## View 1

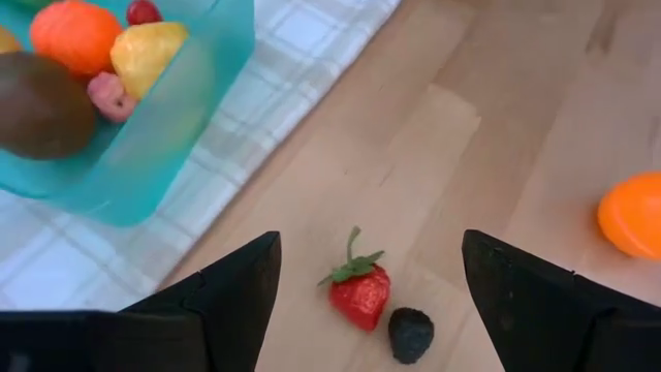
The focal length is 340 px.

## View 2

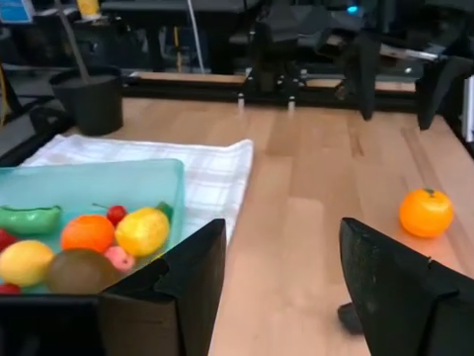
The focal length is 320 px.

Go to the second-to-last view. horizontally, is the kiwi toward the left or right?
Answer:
left
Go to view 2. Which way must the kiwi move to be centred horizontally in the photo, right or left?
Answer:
right
